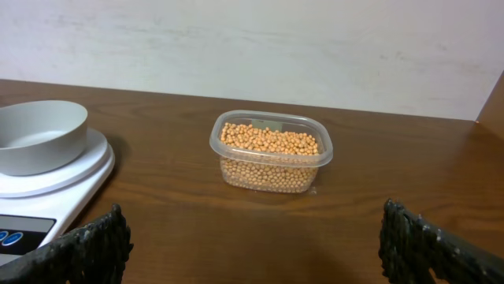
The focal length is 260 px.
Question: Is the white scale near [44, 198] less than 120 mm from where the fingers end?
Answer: no

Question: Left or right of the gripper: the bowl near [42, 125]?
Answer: left

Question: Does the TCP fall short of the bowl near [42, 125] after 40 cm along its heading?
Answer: no

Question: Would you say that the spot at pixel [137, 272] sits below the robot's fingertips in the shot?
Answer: yes

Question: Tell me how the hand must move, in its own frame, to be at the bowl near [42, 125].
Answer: left: 282 mm / down: 52 mm / forward: 247 mm

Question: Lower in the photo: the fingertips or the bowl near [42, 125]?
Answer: the fingertips

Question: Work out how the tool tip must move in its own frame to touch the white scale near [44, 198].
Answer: left: 227 mm / down: 102 mm / forward: 153 mm

